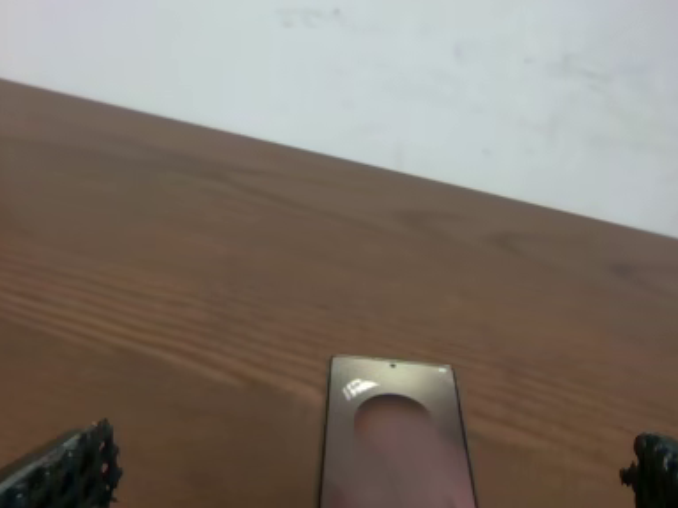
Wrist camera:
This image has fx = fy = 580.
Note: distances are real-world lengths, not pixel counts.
Between the spot at (300, 285) and the spot at (645, 301), the distance is 0.29 m.
The depth of the spot at (301, 18) is 0.57 m.
Between the spot at (186, 383) and the spot at (41, 466), the one that lies farther from the camera is the spot at (186, 383).
